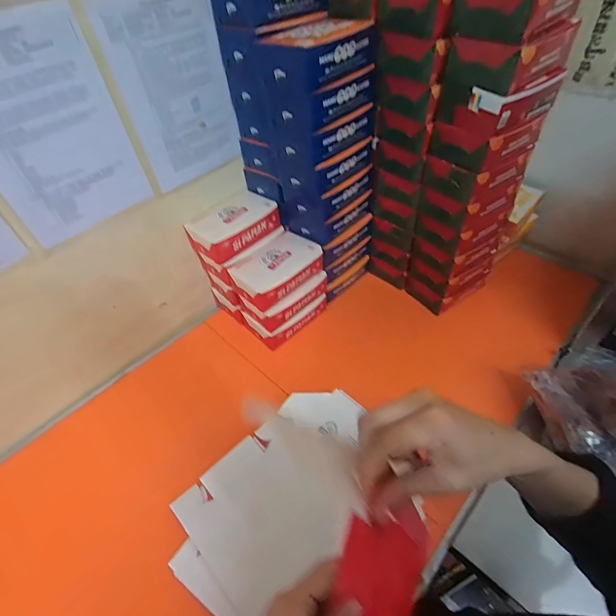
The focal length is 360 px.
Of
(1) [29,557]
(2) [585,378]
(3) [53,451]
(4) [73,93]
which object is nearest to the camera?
(4) [73,93]

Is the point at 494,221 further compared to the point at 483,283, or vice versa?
the point at 483,283

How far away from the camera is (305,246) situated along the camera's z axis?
785 mm

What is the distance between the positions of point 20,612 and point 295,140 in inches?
38.77

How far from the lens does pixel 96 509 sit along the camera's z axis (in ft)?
2.705

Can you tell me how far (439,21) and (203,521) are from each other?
83.5 cm

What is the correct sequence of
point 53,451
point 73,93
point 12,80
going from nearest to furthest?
point 12,80
point 73,93
point 53,451

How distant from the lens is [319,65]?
540 millimetres

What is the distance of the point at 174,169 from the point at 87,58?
20.6cm

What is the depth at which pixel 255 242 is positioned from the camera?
79.1 centimetres

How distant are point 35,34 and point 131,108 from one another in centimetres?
14.4

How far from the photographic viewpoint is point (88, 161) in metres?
0.594

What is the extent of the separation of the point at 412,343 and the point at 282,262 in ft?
1.394

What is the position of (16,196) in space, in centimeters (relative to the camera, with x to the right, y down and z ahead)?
(-43.6, -16.6, 54.6)

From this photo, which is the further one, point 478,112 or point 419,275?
point 419,275

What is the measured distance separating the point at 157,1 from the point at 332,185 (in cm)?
39.0

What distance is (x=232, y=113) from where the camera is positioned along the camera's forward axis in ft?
2.411

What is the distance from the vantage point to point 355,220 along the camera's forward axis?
2.721 feet

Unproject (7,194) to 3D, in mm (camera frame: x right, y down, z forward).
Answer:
(-442, -168, 536)

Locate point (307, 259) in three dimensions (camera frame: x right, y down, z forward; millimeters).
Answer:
(-1, -104, 774)

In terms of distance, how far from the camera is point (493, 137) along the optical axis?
0.579m

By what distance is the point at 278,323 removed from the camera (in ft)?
2.562

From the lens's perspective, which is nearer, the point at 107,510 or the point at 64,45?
the point at 64,45
